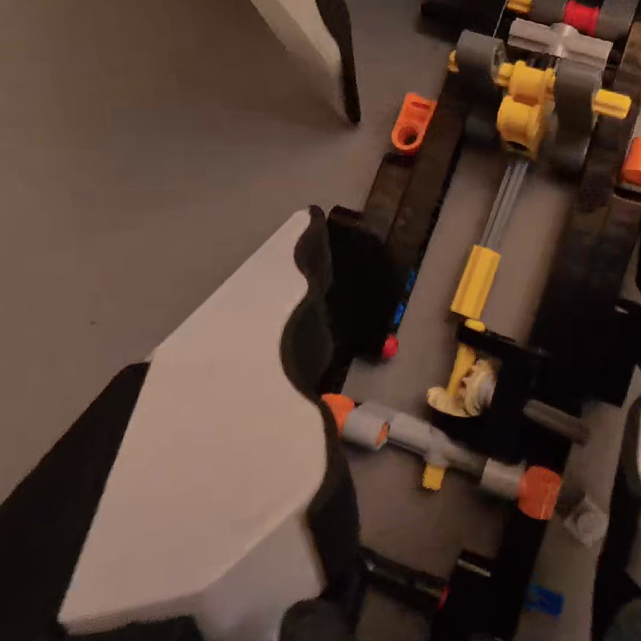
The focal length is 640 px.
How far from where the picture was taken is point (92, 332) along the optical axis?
0.184m

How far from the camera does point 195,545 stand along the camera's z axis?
0.239 feet

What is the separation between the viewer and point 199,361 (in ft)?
0.318

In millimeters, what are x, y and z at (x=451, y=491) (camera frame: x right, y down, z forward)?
(32, 40, 152)

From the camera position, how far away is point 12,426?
0.190 m

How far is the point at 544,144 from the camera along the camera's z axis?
144 millimetres

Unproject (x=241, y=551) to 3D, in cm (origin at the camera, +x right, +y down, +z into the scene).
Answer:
(-0.6, 2.3, 7.1)

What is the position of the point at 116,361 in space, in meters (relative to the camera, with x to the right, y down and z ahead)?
(-0.047, 0.009, 0.182)

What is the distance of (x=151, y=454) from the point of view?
84 mm

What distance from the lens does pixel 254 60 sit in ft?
0.564

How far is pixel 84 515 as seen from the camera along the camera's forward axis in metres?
0.079

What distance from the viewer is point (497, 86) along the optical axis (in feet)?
0.434
